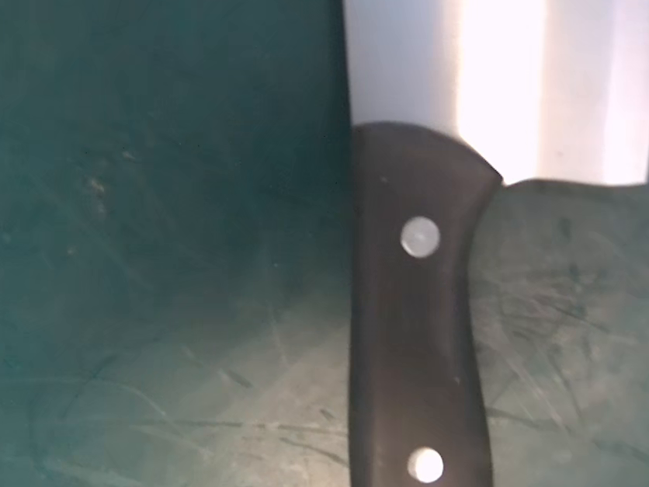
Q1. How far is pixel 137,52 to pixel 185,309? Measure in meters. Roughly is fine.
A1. 0.06m.

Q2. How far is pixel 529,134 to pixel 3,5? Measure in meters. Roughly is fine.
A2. 0.12m.

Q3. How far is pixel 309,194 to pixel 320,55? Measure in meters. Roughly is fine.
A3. 0.03m.

